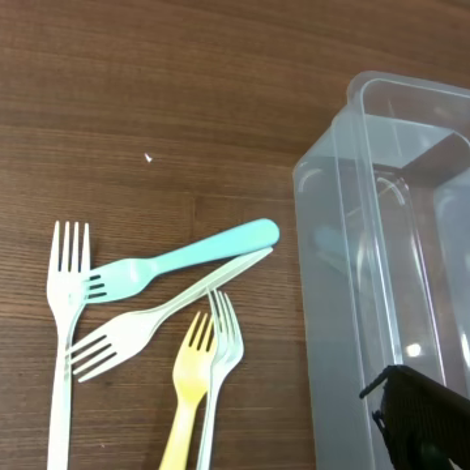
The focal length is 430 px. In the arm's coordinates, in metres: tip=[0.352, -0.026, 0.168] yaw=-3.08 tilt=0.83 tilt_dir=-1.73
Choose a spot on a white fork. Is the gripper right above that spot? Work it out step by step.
White fork: at (65, 289)
Where the gripper would land: (110, 387)
Gap right in the image ≈ -0.032 m
Gap up in the image ≈ 0.059 m
Image right, in the arm's axes = (cos(yaw), sin(yaw)) = (cos(-3.08), sin(-3.08)) = (-0.998, -0.062)
Image up, in the arm's axes = (-sin(yaw), cos(yaw)) = (0.062, -0.998)
Move = gap right × image right + gap up × image up = -0.032 × (-0.998, -0.062) + 0.059 × (0.062, -0.998) = (0.036, -0.057) m
Target = tip + move = (0.352, -0.026) + (0.036, -0.057) = (0.388, -0.083) m
Length of the move = √(0.036² + (-0.057)²) = 0.067 m
Lined up (within 0.02 m)? 0.067 ≥ 0.02, so no
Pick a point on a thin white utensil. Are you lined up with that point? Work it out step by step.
Thin white utensil: at (118, 340)
Where the gripper would land: (110, 387)
Gap right in the image ≈ 0.003 m
Gap up in the image ≈ 0.029 m
Image right, in the arm's axes = (cos(yaw), sin(yaw)) = (cos(-3.08), sin(-3.08)) = (-0.998, -0.062)
Image up, in the arm's axes = (-sin(yaw), cos(yaw)) = (0.062, -0.998)
Move = gap right × image right + gap up × image up = 0.003 × (-0.998, -0.062) + 0.029 × (0.062, -0.998) = (-0.001, -0.029) m
Target = tip + move = (0.352, -0.026) + (-0.001, -0.029) = (0.351, -0.055) m
Length of the move = √((-0.001)² + (-0.029)²) = 0.029 m
Lined up (within 0.02 m)? 0.029 ≥ 0.02, so no
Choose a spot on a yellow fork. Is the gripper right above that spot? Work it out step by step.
Yellow fork: at (192, 364)
Where the gripper would land: (110, 387)
Gap right in the image ≈ 0.051 m
Gap up in the image ≈ 0.015 m
Image right, in the arm's axes = (cos(yaw), sin(yaw)) = (cos(-3.08), sin(-3.08)) = (-0.998, -0.062)
Image up, in the arm's axes = (-sin(yaw), cos(yaw)) = (0.062, -0.998)
Move = gap right × image right + gap up × image up = 0.051 × (-0.998, -0.062) + 0.015 × (0.062, -0.998) = (-0.050, -0.018) m
Target = tip + move = (0.352, -0.026) + (-0.050, -0.018) = (0.302, -0.044) m
Length of the move = √((-0.050)² + (-0.018)²) = 0.053 m
Lined up (within 0.02 m)? 0.053 ≥ 0.02, so no
